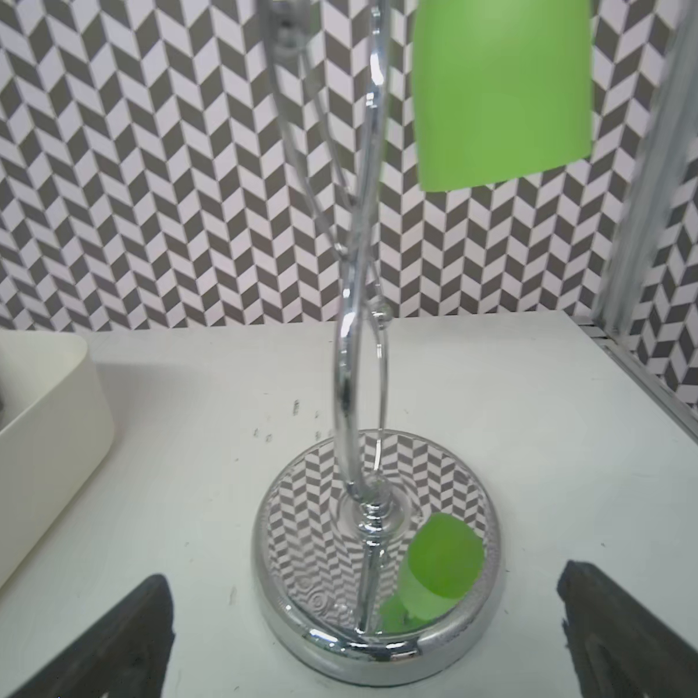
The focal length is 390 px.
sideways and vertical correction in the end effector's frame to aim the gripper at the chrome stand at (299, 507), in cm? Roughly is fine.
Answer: left: 2, down: 9
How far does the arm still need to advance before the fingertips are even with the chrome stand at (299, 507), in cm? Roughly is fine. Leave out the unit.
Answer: 11
